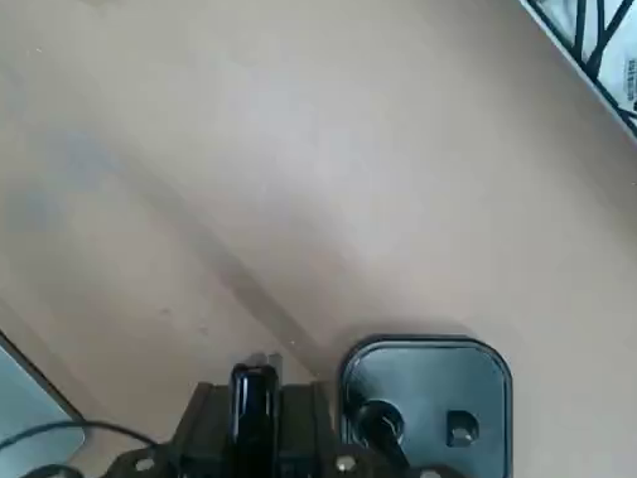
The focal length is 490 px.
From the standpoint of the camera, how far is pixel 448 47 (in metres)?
0.348

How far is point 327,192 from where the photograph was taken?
0.351 meters

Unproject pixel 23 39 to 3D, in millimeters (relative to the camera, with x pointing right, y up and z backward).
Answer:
(-211, 143, -341)

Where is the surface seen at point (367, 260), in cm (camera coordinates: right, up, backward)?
(3.5, -1.6, -35.4)

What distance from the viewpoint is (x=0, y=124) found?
13.52 inches

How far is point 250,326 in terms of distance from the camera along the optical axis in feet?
1.165

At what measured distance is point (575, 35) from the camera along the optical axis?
35.3 centimetres

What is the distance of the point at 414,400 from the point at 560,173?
191 mm

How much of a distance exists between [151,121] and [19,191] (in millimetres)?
111

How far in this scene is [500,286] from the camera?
1.172ft

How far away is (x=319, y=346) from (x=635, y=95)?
0.286 metres

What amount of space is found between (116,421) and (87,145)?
0.680ft

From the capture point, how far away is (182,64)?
1.131 ft

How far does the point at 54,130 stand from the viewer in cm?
34.5

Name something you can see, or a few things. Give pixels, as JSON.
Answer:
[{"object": "phone", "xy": [254, 435]}]
